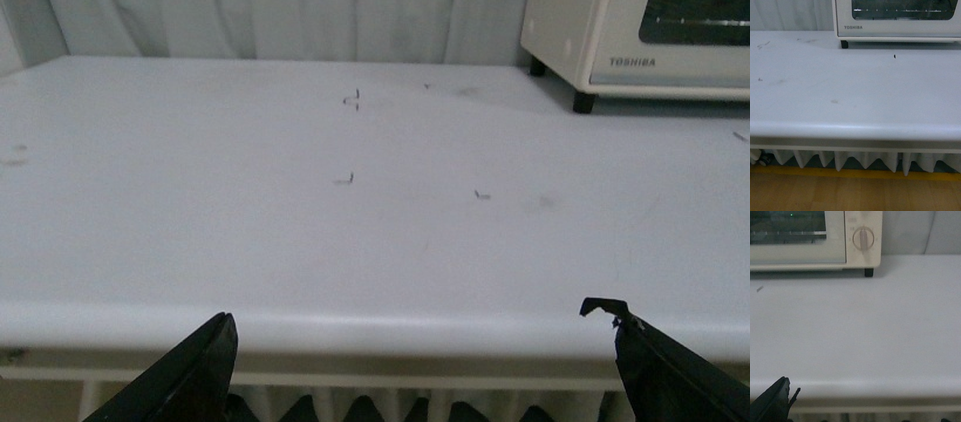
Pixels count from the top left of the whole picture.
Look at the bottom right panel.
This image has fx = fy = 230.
Compute the depth of the spot at pixel (821, 378) in camera coordinates. Measure in centimetres. Answer: roughly 26 centimeters
Is the camera more than 20 centimeters away from the spot at pixel (757, 402)? (yes/no) Answer: no
Distance of the spot at pixel (779, 319) from the lens, in centimetres? Answer: roughly 37 centimeters
what is distance of the spot at pixel (919, 248) to the camera
Measure in centimetres. Answer: roughly 64 centimeters
How far away does the spot at pixel (754, 377) sit from the point where this was shot, in centimetres? Answer: roughly 26 centimeters
Which is farther away in this picture, the spot at pixel (762, 314) or the spot at pixel (871, 270)? Answer: the spot at pixel (871, 270)
